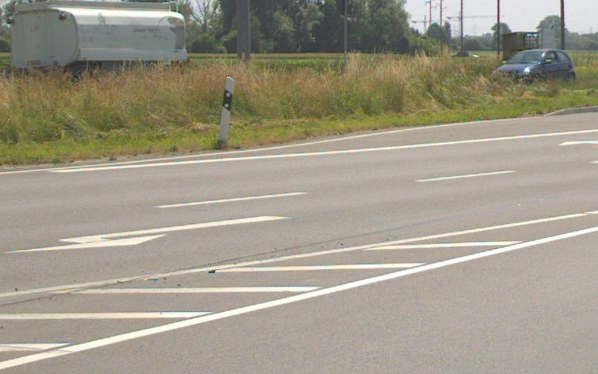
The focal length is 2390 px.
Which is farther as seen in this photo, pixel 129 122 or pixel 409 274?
pixel 129 122

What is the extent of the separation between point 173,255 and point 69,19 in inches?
1885

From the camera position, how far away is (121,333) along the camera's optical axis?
1314 cm

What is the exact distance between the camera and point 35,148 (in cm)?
3106

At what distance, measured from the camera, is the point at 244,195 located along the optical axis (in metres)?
24.7

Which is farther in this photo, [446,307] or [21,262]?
[21,262]

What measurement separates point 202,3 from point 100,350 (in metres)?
58.0

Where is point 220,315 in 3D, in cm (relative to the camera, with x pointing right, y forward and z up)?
(-46, 1406, -74)

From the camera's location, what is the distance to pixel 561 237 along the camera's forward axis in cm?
2048

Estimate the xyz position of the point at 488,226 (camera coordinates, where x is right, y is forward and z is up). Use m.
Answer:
(1.70, 21.44, -0.36)

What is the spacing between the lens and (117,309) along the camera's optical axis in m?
14.4

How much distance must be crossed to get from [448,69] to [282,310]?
129 ft

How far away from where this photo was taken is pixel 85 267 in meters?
16.6

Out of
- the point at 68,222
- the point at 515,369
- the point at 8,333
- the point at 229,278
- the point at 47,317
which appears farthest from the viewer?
the point at 68,222

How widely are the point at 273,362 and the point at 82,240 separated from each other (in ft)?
23.5

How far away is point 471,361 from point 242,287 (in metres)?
3.70

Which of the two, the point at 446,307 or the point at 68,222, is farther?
the point at 68,222

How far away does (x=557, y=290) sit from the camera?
16.0 metres

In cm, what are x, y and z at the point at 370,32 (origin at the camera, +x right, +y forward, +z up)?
(180, 6067, 390)

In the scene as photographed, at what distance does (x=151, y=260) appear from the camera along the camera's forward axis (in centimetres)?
1735

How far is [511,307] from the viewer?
591 inches

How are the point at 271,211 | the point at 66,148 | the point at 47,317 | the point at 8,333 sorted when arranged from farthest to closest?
the point at 66,148, the point at 271,211, the point at 47,317, the point at 8,333

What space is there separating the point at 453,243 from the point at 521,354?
723 centimetres
